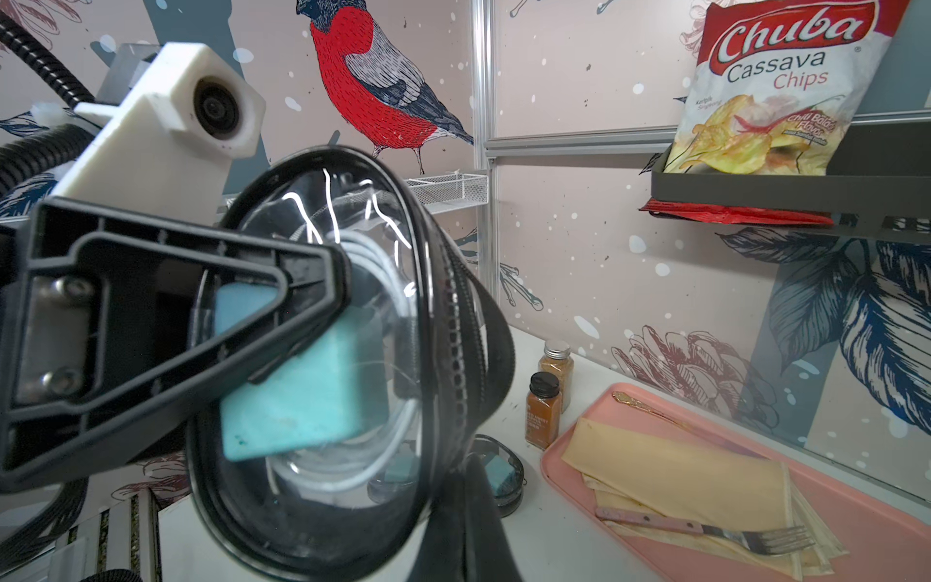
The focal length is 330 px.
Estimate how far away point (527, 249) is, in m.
0.80
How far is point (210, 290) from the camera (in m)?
0.10
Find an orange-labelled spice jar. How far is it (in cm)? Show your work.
Location: (544, 398)
Endpoints: (542, 448), (545, 372)
Size in pixels = √((545 − 542)² + (448 − 372)²) = 76 px
Real size ≈ 11.1 cm
Depth = focal length × real size / size in pixels = 330 × 11.1 / 76 = 48.2 cm
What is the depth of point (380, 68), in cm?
58.4
